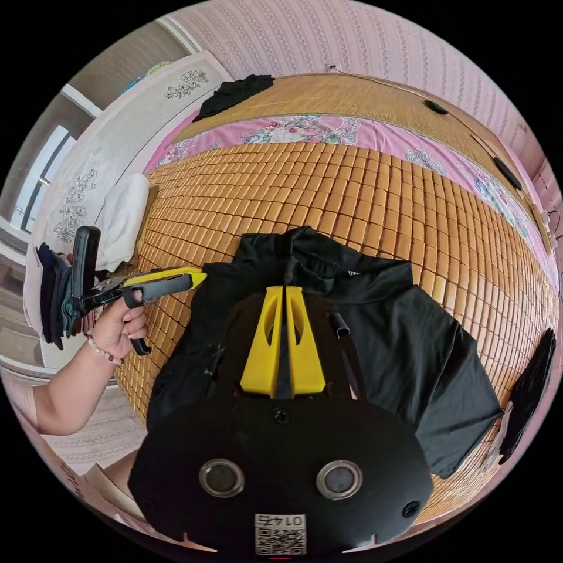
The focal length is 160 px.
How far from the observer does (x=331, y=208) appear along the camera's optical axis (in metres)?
0.249

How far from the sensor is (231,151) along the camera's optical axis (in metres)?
0.380

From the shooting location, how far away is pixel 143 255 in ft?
1.253

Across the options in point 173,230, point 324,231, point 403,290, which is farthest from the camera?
point 173,230

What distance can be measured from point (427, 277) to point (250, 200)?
0.344m

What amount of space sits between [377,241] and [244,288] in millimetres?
213

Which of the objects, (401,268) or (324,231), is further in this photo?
(324,231)

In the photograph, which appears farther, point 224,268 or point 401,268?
point 224,268

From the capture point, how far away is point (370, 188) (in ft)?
0.774

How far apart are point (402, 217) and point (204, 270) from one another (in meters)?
0.344

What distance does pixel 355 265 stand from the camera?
213mm

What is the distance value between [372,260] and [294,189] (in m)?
0.194

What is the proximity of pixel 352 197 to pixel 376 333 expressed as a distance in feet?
0.718

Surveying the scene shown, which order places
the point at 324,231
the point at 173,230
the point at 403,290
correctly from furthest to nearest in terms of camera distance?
the point at 173,230 → the point at 324,231 → the point at 403,290

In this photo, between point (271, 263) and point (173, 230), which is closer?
point (271, 263)

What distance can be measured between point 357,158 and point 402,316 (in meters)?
0.315

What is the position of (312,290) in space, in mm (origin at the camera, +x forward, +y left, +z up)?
(220, -44, -4)

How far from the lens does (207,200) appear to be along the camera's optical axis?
34.6cm

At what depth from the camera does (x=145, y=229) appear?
0.411 meters

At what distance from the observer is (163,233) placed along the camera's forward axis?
371mm

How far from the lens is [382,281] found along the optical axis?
0.192 m

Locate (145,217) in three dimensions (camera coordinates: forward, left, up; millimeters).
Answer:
(423, 465, 237)

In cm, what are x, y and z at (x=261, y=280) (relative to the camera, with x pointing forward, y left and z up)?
(23.9, 2.7, 1.0)
